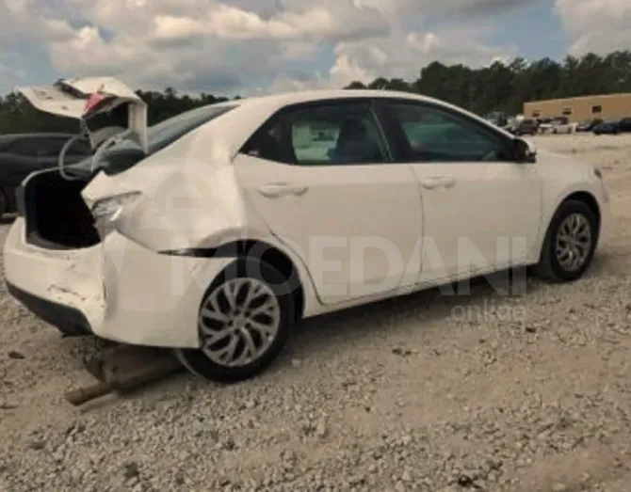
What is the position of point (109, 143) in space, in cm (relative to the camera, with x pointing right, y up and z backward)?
(-117, 58, -404)

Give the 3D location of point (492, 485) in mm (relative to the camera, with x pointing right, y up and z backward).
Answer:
(733, -998, -2941)

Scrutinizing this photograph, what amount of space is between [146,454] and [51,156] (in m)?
9.57

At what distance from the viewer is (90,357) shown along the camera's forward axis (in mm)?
4508

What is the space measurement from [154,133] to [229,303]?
1.20 metres

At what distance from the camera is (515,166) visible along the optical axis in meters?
5.26

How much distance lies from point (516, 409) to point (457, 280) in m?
1.52

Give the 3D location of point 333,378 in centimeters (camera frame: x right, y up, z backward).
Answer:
(11, -76, -405)

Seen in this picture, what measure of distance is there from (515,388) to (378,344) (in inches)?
39.5

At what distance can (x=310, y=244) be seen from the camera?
416 cm

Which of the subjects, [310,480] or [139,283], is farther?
[139,283]

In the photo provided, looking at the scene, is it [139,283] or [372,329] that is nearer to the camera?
[139,283]

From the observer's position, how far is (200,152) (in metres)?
3.95

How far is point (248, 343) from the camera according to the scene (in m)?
3.98

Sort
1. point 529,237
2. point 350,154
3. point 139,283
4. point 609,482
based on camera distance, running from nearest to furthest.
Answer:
point 609,482, point 139,283, point 350,154, point 529,237

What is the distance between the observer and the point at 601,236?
19.6 feet

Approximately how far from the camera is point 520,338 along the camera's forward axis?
14.9 feet

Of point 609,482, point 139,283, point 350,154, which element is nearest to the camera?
point 609,482

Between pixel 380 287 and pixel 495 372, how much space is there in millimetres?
899

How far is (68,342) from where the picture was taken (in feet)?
15.7

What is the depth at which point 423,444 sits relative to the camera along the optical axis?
3.29 metres

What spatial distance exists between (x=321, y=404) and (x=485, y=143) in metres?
2.47
